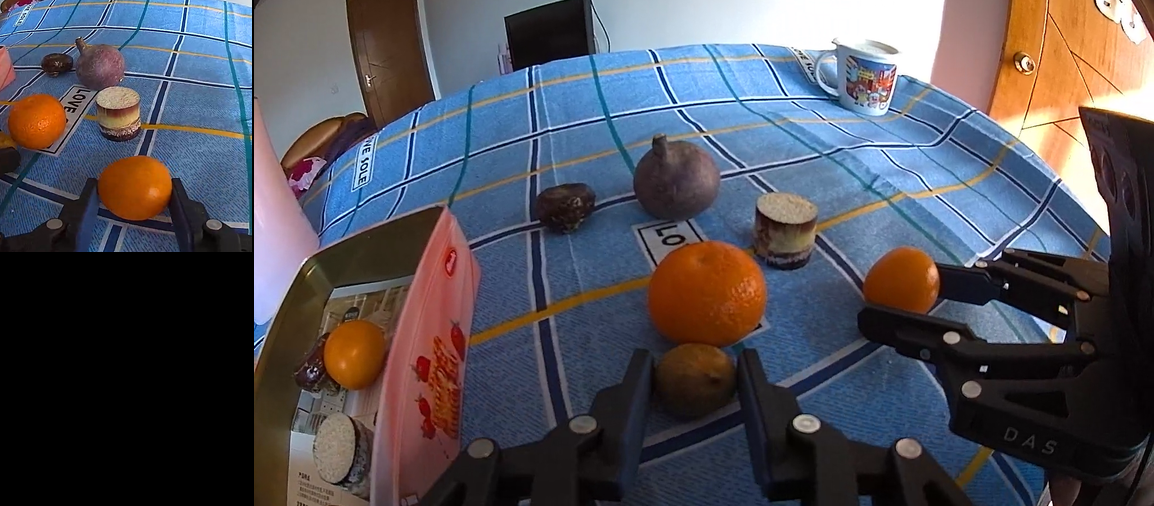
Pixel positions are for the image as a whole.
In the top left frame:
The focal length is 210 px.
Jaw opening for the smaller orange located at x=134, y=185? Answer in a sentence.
The smaller orange located at x=134, y=185 measures 1.5 in across.
